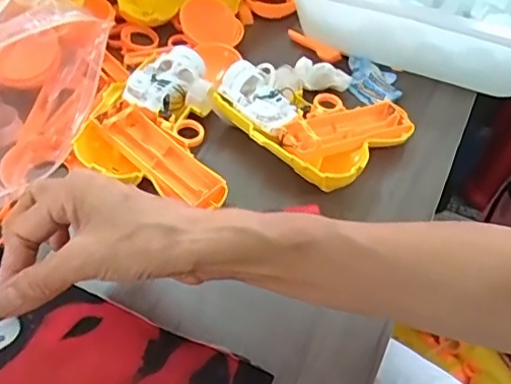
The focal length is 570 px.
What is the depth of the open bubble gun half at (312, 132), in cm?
48.2
